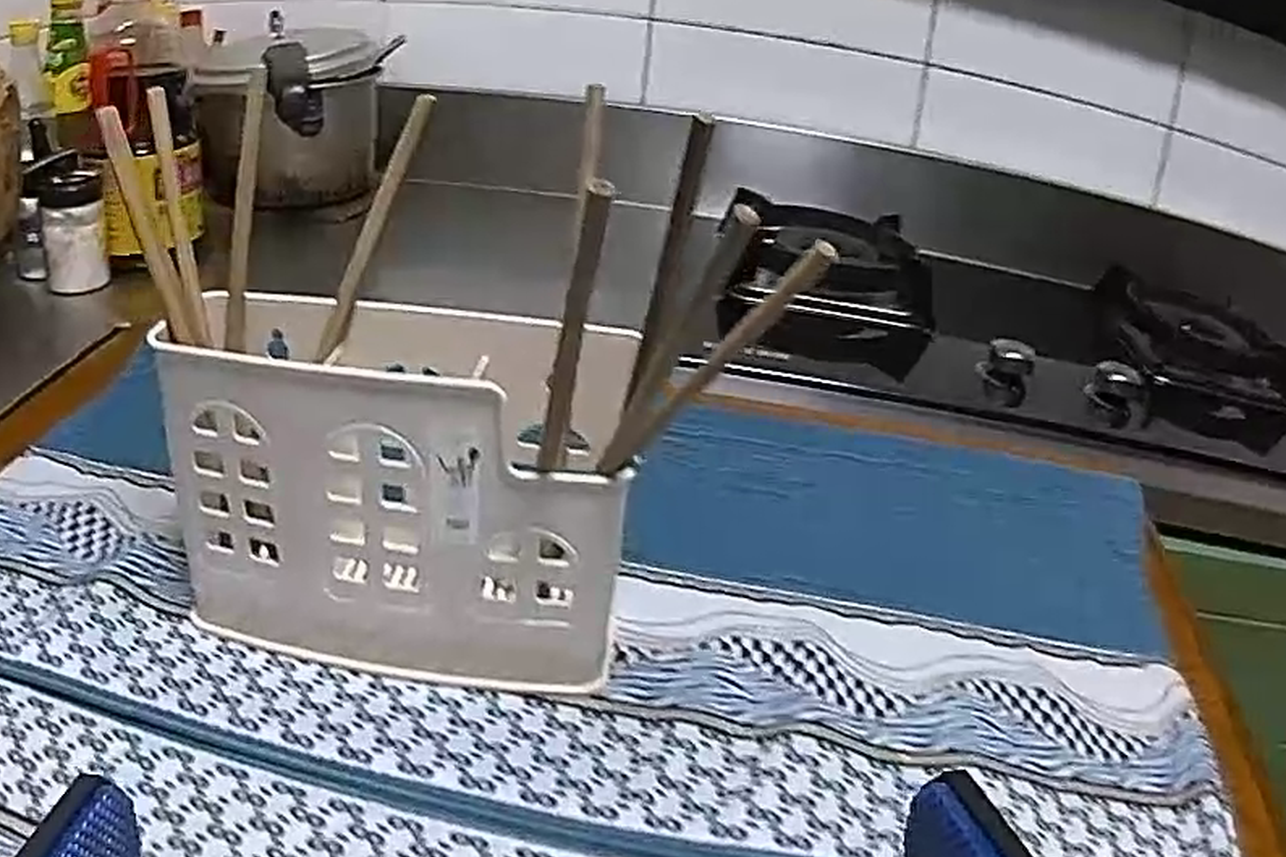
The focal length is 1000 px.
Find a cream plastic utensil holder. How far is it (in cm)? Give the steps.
Location: (369, 508)
Endpoints: (172, 466), (623, 514)
Apparent span = sqrt((623 - 172)**2 + (514 - 466)**2) = 454 px
Real span ~ 18.7 cm
Distance from the camera = focal length * real span / apparent span = 1000 * 18.7 / 454 = 41.2 cm
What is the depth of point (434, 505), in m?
0.379
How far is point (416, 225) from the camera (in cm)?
104.3
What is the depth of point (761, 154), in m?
1.093
